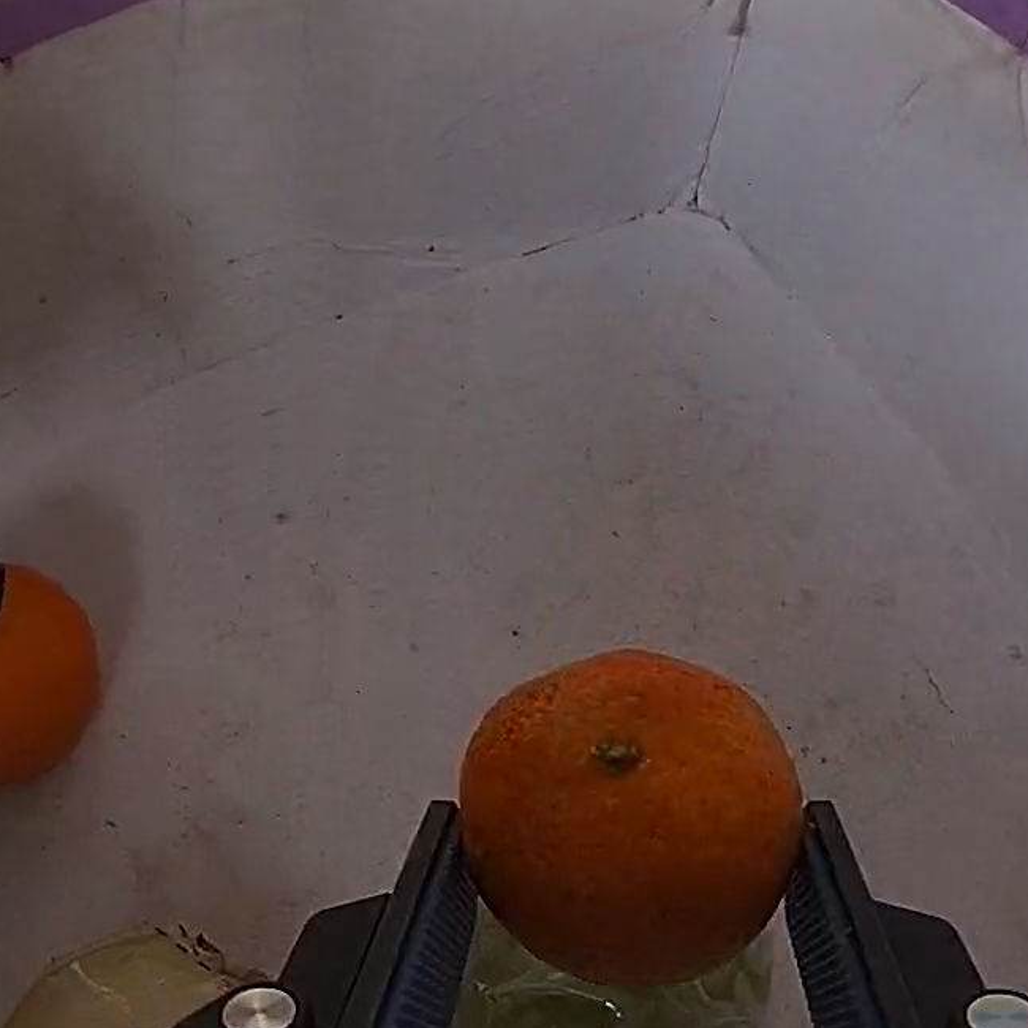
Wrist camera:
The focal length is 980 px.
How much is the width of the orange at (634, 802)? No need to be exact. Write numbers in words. four centimetres
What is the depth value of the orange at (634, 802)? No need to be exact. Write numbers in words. ten centimetres
